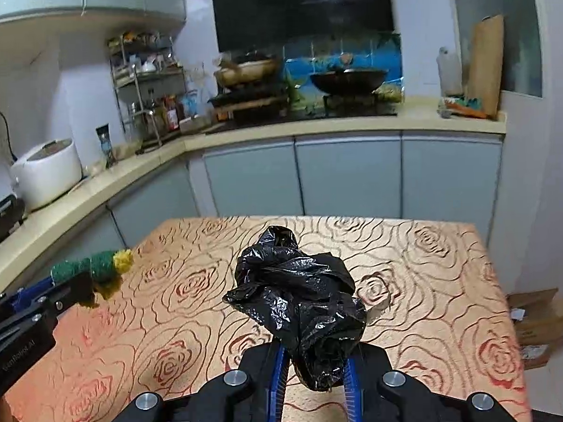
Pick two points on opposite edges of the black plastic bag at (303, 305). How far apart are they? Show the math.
Real span ≈ 3.8 cm
Endpoints: (273, 335), (345, 266)
Span in pixels = sqrt((345 - 273)^2 + (335 - 266)^2) = 100 px
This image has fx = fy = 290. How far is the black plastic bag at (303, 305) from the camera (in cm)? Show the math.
Depth = focal length * real span / span in pixels = 290 * 3.8 / 100 = 11.0 cm
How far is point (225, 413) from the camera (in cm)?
6.4
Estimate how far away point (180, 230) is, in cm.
56.6
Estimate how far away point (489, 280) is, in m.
0.33
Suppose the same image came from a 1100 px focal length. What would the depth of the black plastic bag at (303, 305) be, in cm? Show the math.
Depth = focal length * real span / span in pixels = 1100 * 3.8 / 100 = 41.8 cm
